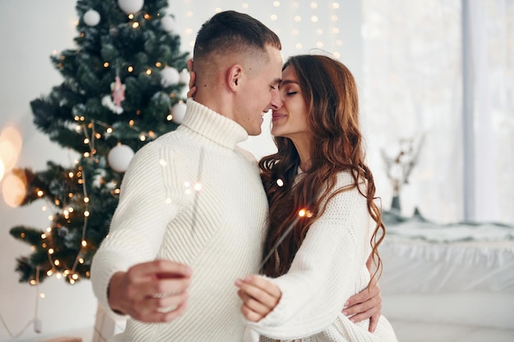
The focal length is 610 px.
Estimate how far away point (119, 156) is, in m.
2.283
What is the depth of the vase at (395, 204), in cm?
418.0
